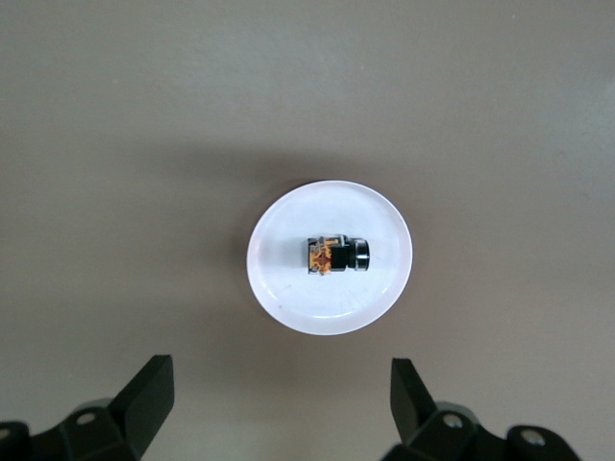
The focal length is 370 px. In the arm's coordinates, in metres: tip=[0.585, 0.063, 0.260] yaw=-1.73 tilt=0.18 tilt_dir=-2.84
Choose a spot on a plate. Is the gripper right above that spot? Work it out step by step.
Plate: pixel (336, 303)
Where the gripper would land: (278, 222)
Error right in the image ≈ 0.066 m
Error up in the image ≈ -0.104 m
Image right, in the arm's axes = (cos(yaw), sin(yaw)) = (cos(-1.73), sin(-1.73)) = (-0.159, -0.987)
Image up, in the arm's axes = (-sin(yaw), cos(yaw)) = (0.987, -0.159)
Move = error right × image right + error up × image up = 0.066 × (-0.159, -0.987) + (-0.104) × (0.987, -0.159) = (-0.113, -0.049) m
New position = tip + move = (0.585, 0.063) + (-0.113, -0.049) = (0.472, 0.014) m
Length of the move = √((-0.113)² + (-0.049)²) = 0.123 m
Lined up (within 0.02 m)? 0.123 ≥ 0.02, so no
